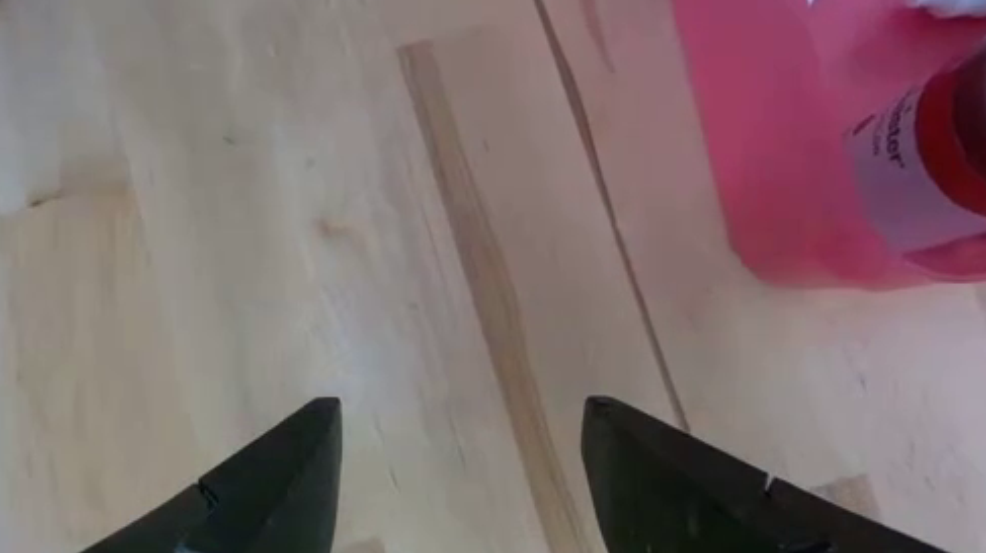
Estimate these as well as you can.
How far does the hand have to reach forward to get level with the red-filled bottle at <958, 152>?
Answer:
roughly 23 mm
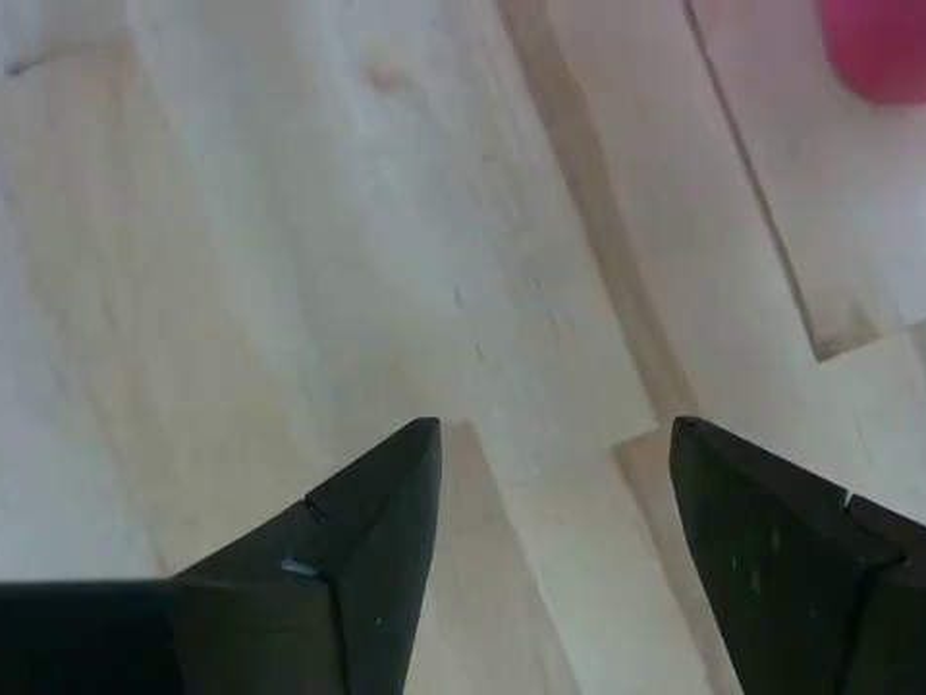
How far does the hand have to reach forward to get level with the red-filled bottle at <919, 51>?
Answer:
roughly 47 mm
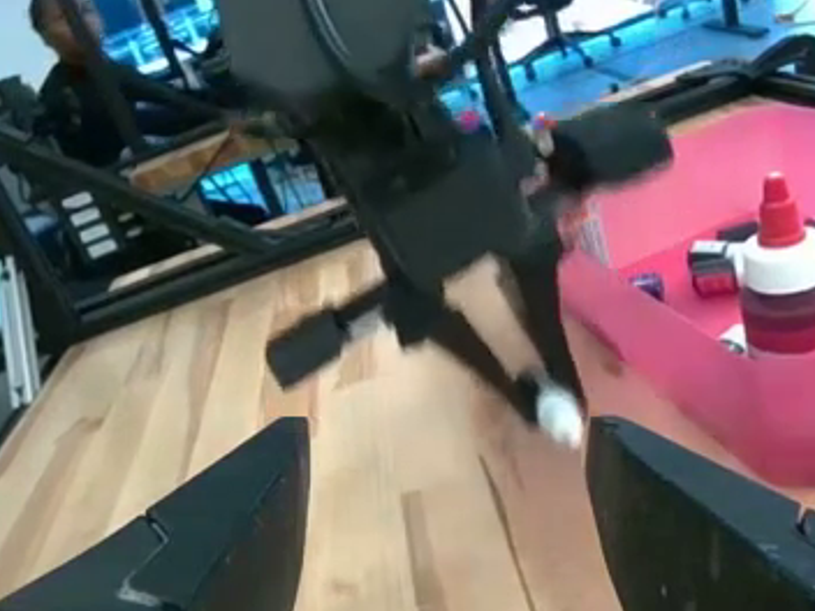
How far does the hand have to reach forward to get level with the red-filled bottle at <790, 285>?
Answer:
roughly 168 mm
